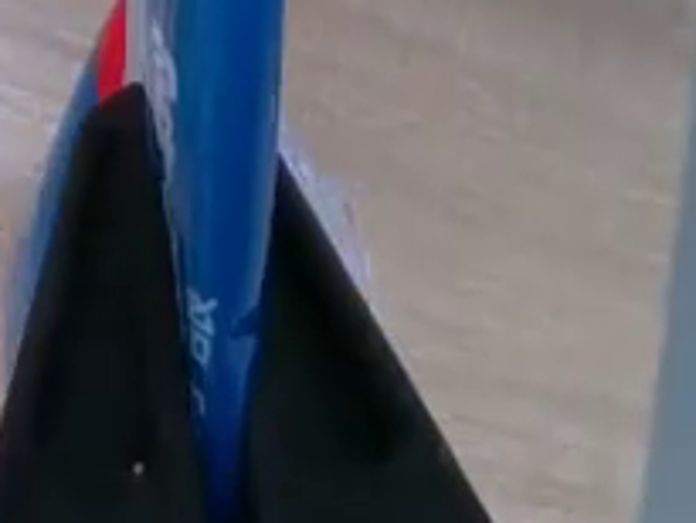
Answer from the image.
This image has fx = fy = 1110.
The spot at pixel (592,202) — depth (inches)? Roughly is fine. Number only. 14
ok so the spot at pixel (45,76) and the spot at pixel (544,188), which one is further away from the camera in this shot spot at pixel (544,188)
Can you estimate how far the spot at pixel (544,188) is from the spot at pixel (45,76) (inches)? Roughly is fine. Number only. 6
